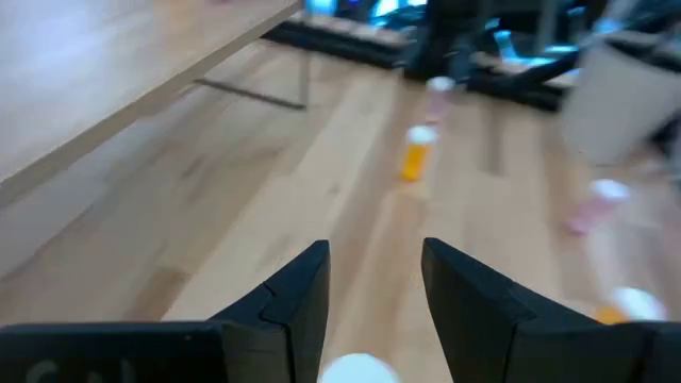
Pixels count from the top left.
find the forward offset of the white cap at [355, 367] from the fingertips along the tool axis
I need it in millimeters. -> About 49 mm.
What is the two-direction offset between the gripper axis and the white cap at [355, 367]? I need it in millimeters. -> Left: 4 mm, down: 100 mm.
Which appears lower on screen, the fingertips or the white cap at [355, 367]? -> The white cap at [355, 367].
